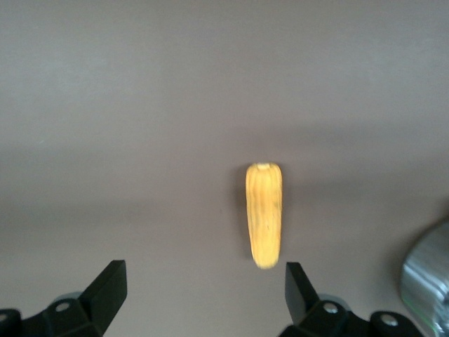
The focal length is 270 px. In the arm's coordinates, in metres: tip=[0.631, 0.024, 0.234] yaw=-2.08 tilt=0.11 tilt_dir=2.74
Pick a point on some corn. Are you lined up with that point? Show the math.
Corn: pixel (264, 214)
Where the gripper would land: (215, 174)
Gap right in the picture: about 0.066 m
Gap up in the picture: about -0.046 m
Picture right, in the arm's axes = (cos(yaw), sin(yaw)) = (cos(-2.08), sin(-2.08)) = (-0.487, -0.873)
Picture up, in the arm's axes = (-sin(yaw), cos(yaw)) = (0.873, -0.487)
Move = gap right * picture right + gap up * picture up = 0.066 * (-0.487, -0.873) + (-0.046) * (0.873, -0.487) = (-0.072, -0.035) m
New position = tip + move = (0.631, 0.024) + (-0.072, -0.035) = (0.559, -0.011) m
Distance to move = sqrt((-0.072)^2 + (-0.035)^2) = 0.080 m
Lined up (within 0.02 m)? 0.080 >= 0.02, so no
